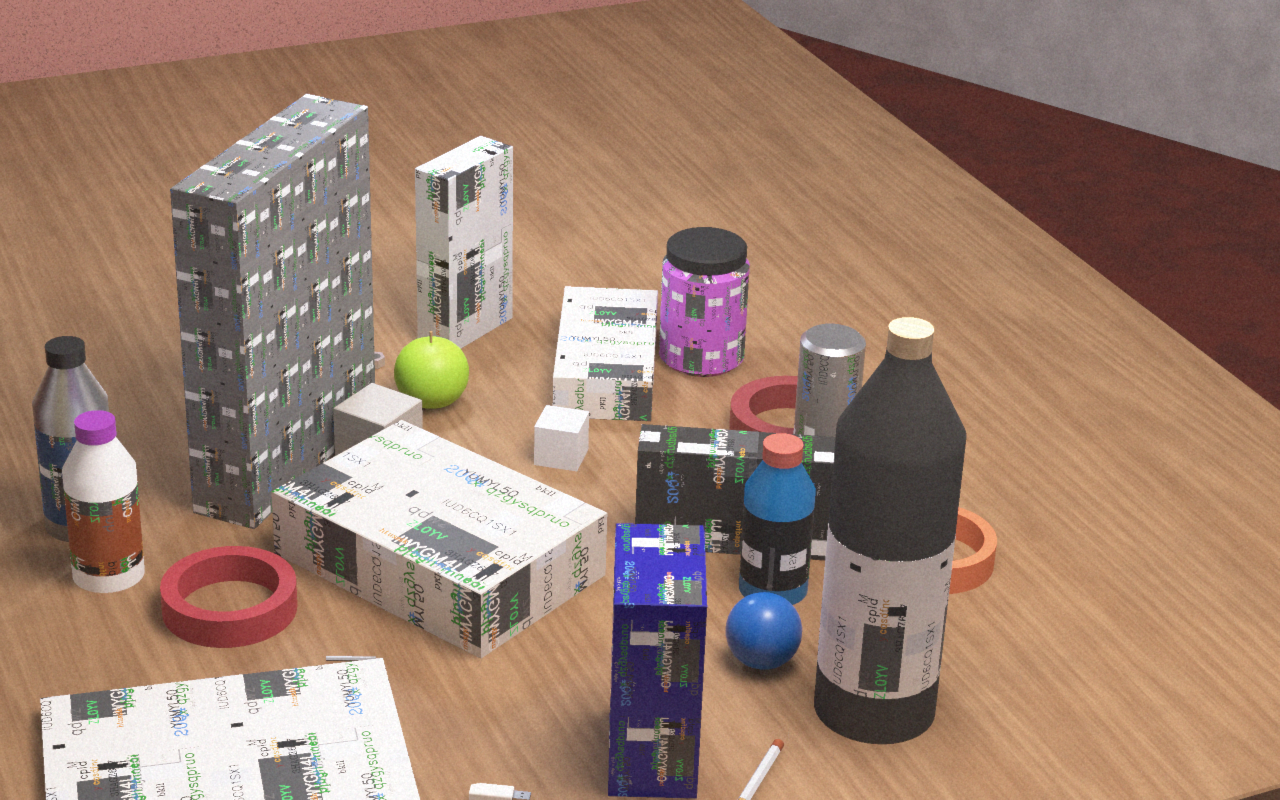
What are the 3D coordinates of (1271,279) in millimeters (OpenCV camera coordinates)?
(990, -189, 3831)

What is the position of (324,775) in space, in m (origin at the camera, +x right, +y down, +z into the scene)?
(-0.214, 0.255, 1.661)

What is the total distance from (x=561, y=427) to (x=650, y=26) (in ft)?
3.366

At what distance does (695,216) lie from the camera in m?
2.480

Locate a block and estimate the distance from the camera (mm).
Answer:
[561, 438], 2030 mm

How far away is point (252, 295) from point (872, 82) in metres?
2.770

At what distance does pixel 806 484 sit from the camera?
1.842 metres

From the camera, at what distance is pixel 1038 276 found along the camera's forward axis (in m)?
2.386

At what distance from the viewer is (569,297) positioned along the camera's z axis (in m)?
2.227

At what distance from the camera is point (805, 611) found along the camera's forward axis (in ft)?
6.147

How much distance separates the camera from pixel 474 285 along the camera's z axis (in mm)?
2207

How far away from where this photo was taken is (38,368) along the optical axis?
216.6cm

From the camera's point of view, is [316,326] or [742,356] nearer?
[316,326]

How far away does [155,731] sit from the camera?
5.569ft

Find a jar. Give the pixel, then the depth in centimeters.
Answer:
[704,301], 214.6 centimeters

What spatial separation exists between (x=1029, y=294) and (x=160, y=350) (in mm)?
822

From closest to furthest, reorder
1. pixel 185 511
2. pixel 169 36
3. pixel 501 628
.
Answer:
pixel 501 628
pixel 185 511
pixel 169 36

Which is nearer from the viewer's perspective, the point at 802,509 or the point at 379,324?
the point at 802,509

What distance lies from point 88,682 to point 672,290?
651 mm
